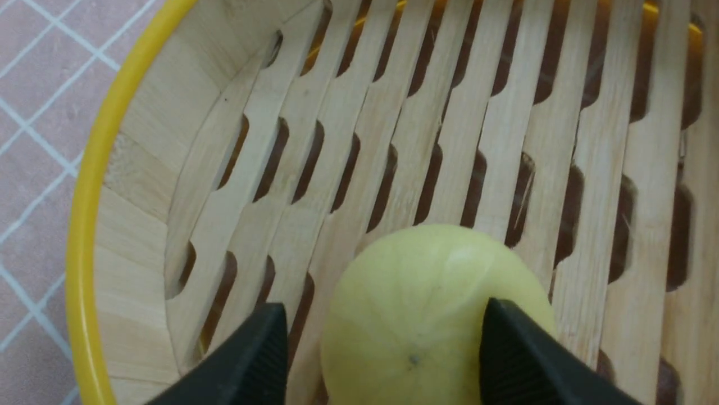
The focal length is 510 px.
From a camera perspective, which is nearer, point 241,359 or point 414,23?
point 241,359

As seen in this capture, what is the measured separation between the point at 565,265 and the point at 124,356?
11.9cm

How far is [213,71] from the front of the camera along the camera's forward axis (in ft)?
0.566

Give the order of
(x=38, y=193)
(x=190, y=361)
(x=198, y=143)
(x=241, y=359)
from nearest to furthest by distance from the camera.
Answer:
(x=241, y=359), (x=190, y=361), (x=198, y=143), (x=38, y=193)

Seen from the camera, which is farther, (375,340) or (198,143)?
(198,143)

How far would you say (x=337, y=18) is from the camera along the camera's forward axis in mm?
188

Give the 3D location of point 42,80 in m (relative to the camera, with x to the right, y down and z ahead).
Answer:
(-0.159, -0.064, 0.252)

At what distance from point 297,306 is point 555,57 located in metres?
0.117

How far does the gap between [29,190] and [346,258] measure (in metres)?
0.159

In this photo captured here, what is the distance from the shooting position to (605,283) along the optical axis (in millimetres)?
137

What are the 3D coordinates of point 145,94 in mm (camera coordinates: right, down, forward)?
(-66, -35, 154)

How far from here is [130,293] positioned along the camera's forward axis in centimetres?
14.2

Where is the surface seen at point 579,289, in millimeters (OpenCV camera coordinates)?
(58, 22, 137)

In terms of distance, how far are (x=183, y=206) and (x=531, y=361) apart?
12.2 cm

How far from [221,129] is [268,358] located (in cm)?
10.2

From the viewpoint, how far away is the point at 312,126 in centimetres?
17.8

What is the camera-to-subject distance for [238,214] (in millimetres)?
168

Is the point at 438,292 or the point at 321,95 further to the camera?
the point at 321,95

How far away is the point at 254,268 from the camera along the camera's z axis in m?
0.160

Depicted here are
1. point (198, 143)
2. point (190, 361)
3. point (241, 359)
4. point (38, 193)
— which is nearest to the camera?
point (241, 359)

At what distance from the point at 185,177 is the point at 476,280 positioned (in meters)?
0.106

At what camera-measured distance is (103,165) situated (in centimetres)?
14.3

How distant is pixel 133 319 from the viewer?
13.9 cm
